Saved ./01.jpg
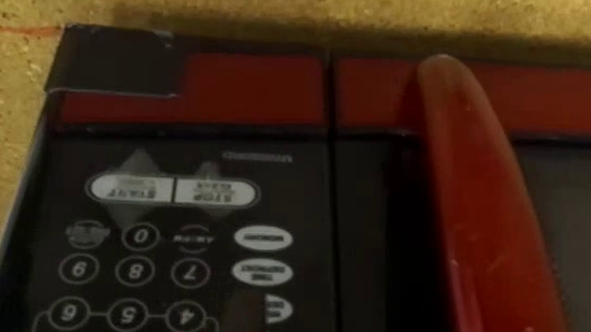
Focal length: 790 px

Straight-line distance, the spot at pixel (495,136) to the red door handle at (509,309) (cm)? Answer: 6.2
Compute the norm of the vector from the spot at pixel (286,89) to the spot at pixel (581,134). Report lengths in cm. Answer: 10.7
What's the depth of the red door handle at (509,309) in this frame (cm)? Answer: 17.4
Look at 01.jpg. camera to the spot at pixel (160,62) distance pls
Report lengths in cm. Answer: 28.9
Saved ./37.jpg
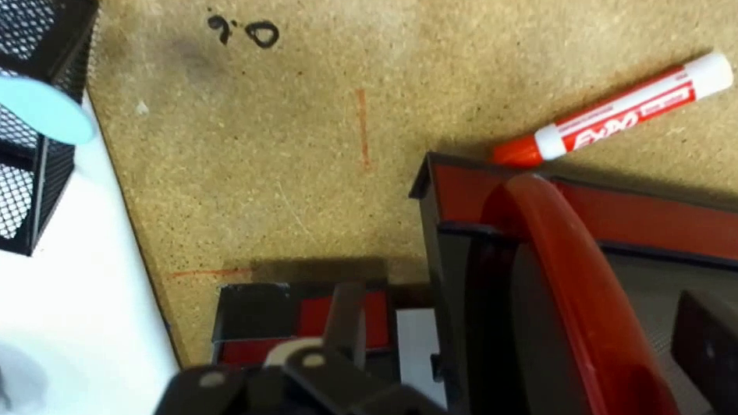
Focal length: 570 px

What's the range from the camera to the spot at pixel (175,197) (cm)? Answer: 33.1
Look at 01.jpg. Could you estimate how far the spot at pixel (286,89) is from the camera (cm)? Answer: 28.4
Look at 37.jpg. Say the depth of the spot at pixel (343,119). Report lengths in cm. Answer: 29.6
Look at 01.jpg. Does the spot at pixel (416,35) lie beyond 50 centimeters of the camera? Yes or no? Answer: No.
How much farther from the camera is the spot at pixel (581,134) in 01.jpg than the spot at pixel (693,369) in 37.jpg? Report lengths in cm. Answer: 13.8
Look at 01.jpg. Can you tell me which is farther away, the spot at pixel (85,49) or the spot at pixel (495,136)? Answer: spot at pixel (85,49)
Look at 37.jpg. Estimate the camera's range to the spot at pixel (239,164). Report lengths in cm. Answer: 31.6
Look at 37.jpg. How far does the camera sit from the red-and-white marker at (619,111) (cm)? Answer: 27.5
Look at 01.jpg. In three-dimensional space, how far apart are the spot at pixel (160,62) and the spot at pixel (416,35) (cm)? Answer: 11.1
